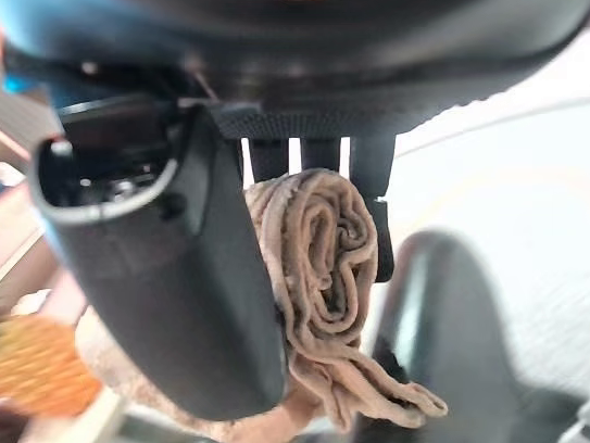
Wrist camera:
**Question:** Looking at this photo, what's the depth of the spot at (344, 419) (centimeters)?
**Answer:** 11.1 cm.

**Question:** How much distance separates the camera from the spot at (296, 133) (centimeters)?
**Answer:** 7.0 cm.

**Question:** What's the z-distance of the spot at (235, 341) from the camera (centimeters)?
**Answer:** 7.6 cm.

